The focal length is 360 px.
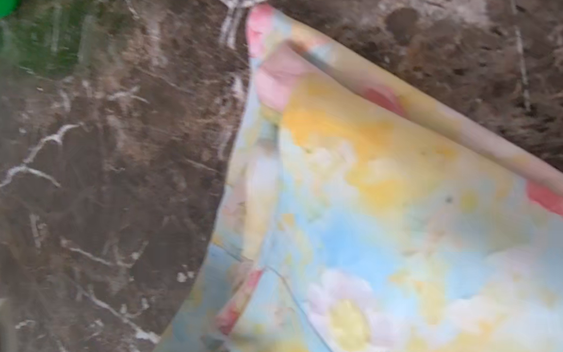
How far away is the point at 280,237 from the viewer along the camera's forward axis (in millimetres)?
188

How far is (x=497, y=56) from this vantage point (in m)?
0.133

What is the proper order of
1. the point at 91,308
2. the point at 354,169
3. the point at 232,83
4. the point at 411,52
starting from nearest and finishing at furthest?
1. the point at 354,169
2. the point at 411,52
3. the point at 232,83
4. the point at 91,308

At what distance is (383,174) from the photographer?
0.130 metres

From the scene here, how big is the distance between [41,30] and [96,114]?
0.126 m

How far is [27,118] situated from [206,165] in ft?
0.989

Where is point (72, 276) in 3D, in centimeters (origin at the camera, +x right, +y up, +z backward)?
(-21.1, -9.8, -43.2)

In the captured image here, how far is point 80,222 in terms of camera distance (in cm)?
40.6

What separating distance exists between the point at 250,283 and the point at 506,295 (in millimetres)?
148

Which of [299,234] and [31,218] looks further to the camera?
[31,218]

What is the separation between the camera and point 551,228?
102 mm

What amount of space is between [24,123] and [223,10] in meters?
0.336

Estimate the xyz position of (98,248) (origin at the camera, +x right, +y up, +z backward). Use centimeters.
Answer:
(-16.7, -6.5, -38.7)

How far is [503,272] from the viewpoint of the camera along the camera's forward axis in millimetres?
112

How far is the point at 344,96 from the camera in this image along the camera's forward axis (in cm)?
14.1

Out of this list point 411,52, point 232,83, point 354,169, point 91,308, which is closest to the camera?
point 354,169

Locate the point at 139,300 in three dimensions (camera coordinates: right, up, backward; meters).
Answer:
(-0.118, -0.101, -0.347)

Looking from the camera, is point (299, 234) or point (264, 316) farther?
point (264, 316)

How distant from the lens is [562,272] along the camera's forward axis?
101mm

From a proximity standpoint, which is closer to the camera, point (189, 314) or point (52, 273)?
point (189, 314)

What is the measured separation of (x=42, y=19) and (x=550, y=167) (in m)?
0.464

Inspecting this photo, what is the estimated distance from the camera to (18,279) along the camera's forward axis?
0.542 m

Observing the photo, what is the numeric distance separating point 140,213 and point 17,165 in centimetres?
25.6
